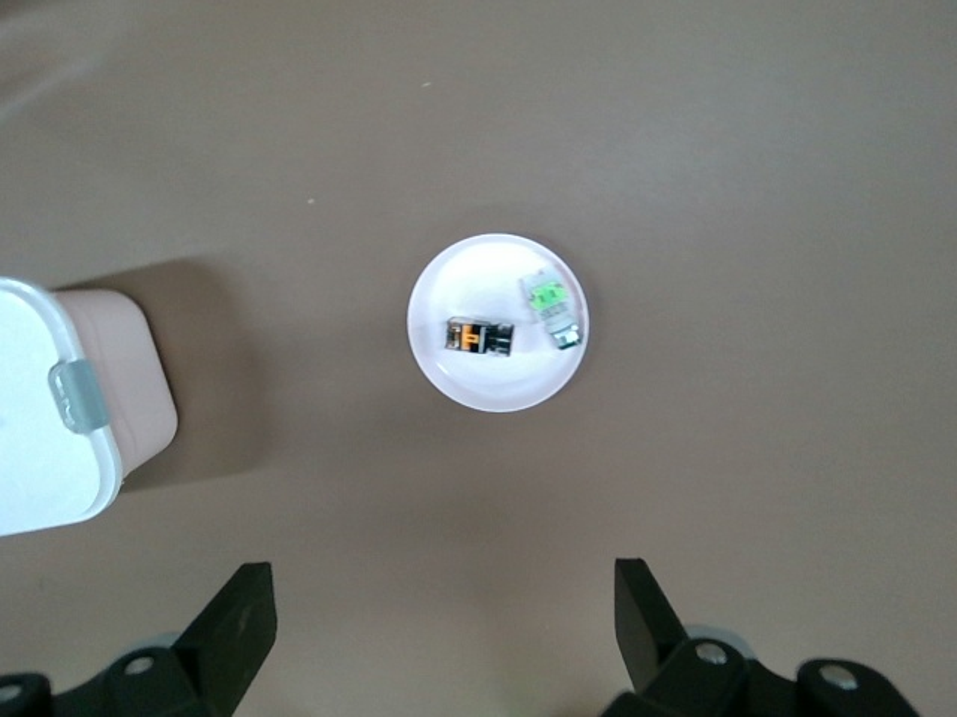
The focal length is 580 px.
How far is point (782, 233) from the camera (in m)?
0.556
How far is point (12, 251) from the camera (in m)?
0.663
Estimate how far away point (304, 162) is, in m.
0.599
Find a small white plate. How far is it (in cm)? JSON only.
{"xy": [473, 280], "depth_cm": 59.6}
